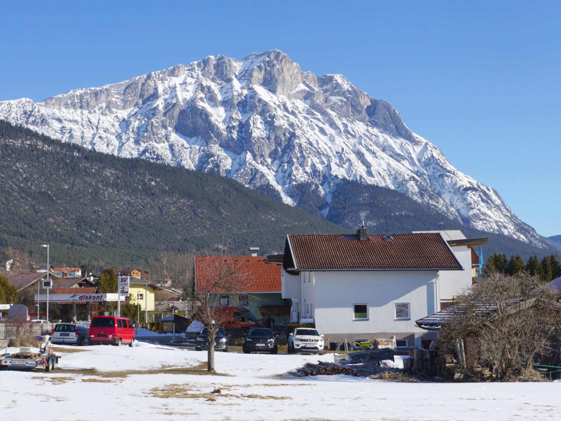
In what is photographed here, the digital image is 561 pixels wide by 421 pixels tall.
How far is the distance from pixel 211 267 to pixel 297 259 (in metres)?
17.1

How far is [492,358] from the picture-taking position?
20094 millimetres

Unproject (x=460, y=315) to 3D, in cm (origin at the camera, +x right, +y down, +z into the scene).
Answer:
(634, 369, 2052)

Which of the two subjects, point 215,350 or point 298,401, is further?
point 215,350

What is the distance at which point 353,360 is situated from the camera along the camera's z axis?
2628 cm

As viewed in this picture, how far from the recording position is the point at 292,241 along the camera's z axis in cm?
4056

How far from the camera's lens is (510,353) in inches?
787

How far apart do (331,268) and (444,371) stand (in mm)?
15428

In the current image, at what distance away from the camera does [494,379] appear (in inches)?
802

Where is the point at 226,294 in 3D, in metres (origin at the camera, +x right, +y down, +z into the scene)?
(-4.70, 7.35, 50.78)

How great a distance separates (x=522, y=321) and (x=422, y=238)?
22.0 m

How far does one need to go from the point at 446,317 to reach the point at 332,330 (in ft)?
48.1

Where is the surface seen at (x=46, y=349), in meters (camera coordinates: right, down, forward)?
(-8.96, 5.31, 22.30)

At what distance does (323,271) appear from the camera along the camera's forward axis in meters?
37.1

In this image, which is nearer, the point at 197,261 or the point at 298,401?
the point at 298,401

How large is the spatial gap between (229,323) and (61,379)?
2231 centimetres

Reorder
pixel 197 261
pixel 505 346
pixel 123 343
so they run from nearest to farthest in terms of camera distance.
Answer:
pixel 505 346 → pixel 123 343 → pixel 197 261

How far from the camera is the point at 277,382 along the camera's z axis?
20906 millimetres

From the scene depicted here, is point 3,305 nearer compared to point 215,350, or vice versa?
point 215,350

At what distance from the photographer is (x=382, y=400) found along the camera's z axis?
1609 centimetres

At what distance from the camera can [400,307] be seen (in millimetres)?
37438

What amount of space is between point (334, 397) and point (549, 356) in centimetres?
1026

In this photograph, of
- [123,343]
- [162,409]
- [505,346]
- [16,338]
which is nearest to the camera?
[162,409]
